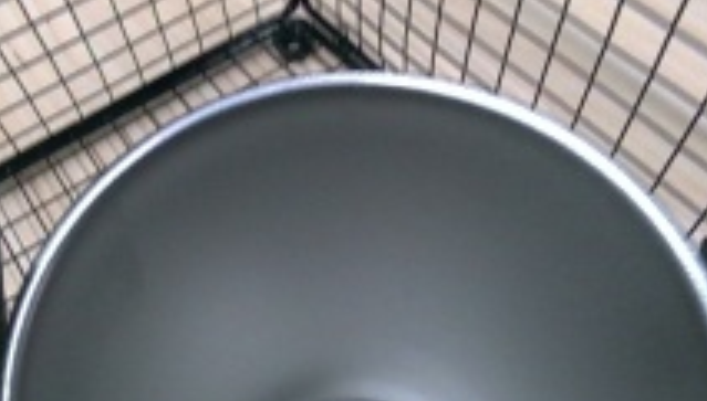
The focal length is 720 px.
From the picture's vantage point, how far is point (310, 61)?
0.898 ft

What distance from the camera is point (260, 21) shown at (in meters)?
0.278

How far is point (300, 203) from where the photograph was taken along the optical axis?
10.1cm

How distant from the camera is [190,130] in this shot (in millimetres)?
93

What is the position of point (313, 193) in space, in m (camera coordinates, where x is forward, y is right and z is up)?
(0.102, -0.006, 0.001)

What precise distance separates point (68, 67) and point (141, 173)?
0.700ft

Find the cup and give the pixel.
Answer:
(380,356)

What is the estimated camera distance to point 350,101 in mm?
101

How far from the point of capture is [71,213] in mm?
84

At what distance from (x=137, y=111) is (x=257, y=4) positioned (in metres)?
0.061

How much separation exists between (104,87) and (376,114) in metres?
0.179

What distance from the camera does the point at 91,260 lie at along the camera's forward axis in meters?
0.086

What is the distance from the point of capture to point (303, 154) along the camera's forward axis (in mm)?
105

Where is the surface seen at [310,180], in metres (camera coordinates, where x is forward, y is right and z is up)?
(0.102, -0.006, 0.003)

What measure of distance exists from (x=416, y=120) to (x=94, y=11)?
0.775 ft
